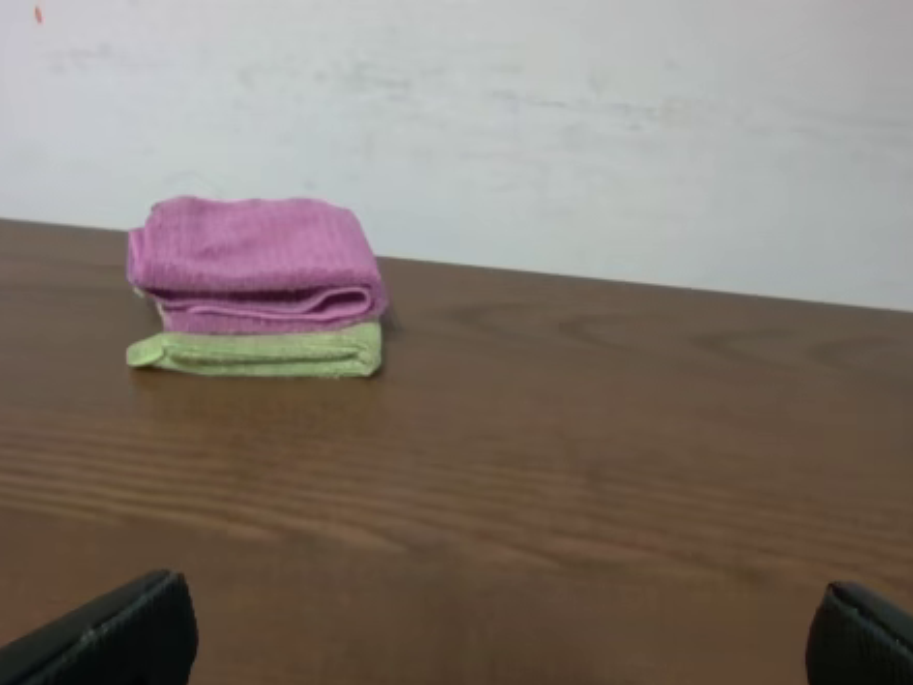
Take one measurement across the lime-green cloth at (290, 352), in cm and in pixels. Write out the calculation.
Physical size ≈ 15.8 cm
Opposite edges: (127, 362), (379, 348)
Size in pixels = √((379 - 127)² + (362 - 348)²) = 252 px
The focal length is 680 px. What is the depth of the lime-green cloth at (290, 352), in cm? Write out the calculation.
Depth = focal length × physical size / size in pixels = 680 × 15.8 / 252 = 42.6 cm
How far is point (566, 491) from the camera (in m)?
0.373
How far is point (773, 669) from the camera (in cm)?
28.8
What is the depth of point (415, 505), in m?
0.352
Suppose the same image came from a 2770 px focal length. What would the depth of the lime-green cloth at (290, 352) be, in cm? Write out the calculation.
Depth = focal length × physical size / size in pixels = 2770 × 15.8 / 252 = 173.7 cm
